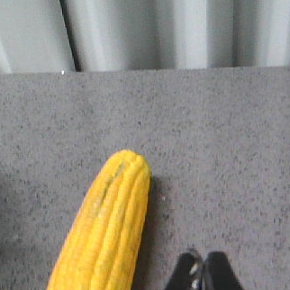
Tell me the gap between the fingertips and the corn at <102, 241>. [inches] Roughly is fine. 7in, roughly.
